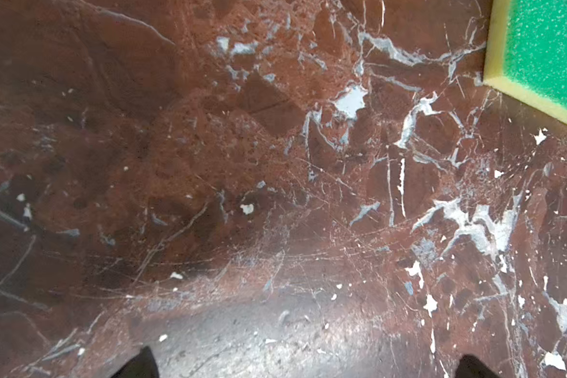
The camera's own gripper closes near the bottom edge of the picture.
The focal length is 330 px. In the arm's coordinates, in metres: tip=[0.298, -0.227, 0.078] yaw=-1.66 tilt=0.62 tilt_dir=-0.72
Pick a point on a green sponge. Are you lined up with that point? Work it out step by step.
Green sponge: pixel (557, 49)
Spot straight below the gripper: (248, 303)
Error right in the image ≈ 0.198 m
Error up in the image ≈ 0.137 m
Image right, in the arm's axes = (cos(yaw), sin(yaw)) = (cos(-1.66), sin(-1.66)) = (-0.089, -0.996)
Image up, in the arm's axes = (-sin(yaw), cos(yaw)) = (0.996, -0.089)
Move = error right * image right + error up * image up = 0.198 * (-0.089, -0.996) + 0.137 * (0.996, -0.089) = (0.119, -0.209) m
New position = tip + move = (0.298, -0.227) + (0.119, -0.209) = (0.417, -0.436) m
Length of the move = sqrt(0.119^2 + (-0.209)^2) = 0.241 m
Lined up (within 0.02 m)? 0.241 >= 0.02, so no
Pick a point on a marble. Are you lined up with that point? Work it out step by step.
Marble: pixel (184, 141)
Spot straight below the gripper: (248, 303)
Error right in the image ≈ -0.030 m
Error up in the image ≈ 0.073 m
Image right, in the arm's axes = (cos(yaw), sin(yaw)) = (cos(-1.66), sin(-1.66)) = (-0.089, -0.996)
Image up, in the arm's axes = (-sin(yaw), cos(yaw)) = (0.996, -0.089)
Move = error right * image right + error up * image up = -0.030 * (-0.089, -0.996) + 0.073 * (0.996, -0.089) = (0.075, 0.023) m
New position = tip + move = (0.298, -0.227) + (0.075, 0.023) = (0.373, -0.204) m
Length of the move = sqrt(0.075^2 + 0.023^2) = 0.078 m
Lined up (within 0.02 m)? 0.078 >= 0.02, so no
